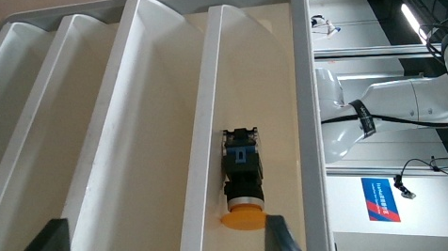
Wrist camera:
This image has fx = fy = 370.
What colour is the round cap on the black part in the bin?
Orange
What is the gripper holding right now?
Nothing
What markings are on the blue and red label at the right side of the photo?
The label has white lettering on it.
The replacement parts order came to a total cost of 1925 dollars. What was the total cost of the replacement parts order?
The order cost 1925 dollars in total.
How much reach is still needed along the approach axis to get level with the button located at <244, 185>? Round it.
9 centimetres
